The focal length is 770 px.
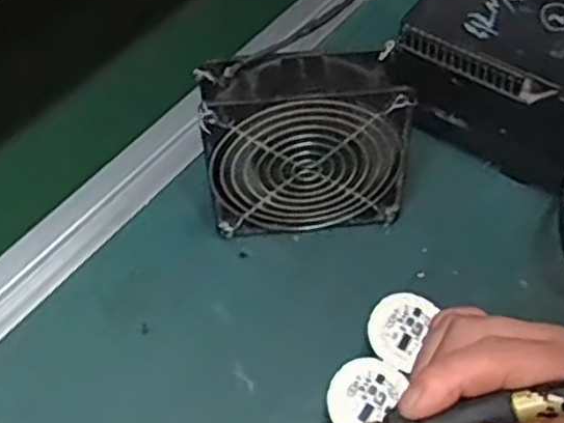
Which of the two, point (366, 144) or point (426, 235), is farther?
point (426, 235)

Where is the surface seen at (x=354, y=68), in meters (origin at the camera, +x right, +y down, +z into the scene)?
(0.042, -0.082, 0.435)

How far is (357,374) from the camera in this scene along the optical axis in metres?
0.415

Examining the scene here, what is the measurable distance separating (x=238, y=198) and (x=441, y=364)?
19.8cm

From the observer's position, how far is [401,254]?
1.615 ft

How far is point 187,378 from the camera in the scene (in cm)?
45.3

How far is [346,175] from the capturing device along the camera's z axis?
1.527ft

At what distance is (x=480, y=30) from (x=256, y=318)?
0.232 m

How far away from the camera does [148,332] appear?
0.467m

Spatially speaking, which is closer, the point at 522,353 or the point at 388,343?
the point at 522,353

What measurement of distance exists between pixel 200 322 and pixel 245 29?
426 mm

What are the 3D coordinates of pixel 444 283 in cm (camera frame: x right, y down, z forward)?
(10.2, 4.5, 48.6)

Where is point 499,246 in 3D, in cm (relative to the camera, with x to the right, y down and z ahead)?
(14.2, 2.3, 50.1)

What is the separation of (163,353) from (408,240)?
168 mm

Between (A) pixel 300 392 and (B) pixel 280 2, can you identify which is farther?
(B) pixel 280 2

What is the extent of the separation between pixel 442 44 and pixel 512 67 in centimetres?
4.7

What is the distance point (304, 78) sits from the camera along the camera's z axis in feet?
1.369

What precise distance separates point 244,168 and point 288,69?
0.223 ft

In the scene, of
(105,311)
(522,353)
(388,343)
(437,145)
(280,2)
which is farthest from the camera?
(280,2)

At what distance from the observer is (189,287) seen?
0.483 m

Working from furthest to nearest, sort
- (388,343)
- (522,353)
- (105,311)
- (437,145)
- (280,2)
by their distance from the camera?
1. (280,2)
2. (437,145)
3. (105,311)
4. (388,343)
5. (522,353)

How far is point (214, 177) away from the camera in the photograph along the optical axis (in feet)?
1.487

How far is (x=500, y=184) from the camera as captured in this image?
527 mm
